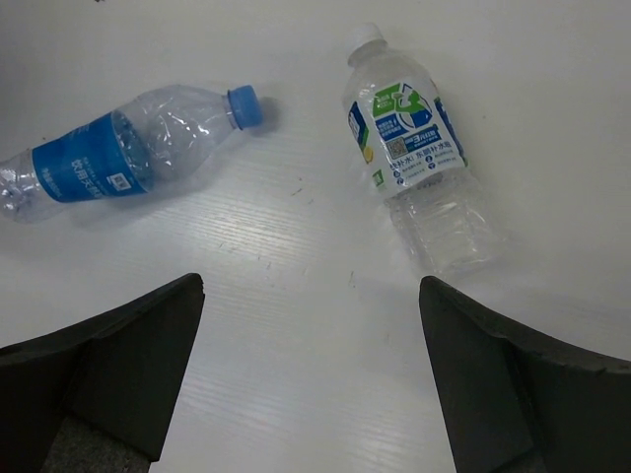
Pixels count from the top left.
Query: Were this image turned on its side clockwise, would the blue-labelled bottle at <150, 143> be shown above or below the white-capped bottle at <399, 123>?
Result: Above
Query: Which direction, left or right in the image, do you nudge the white-capped bottle at <399, 123> to move it farther from the blue-labelled bottle at <150, 143>?
Result: Right
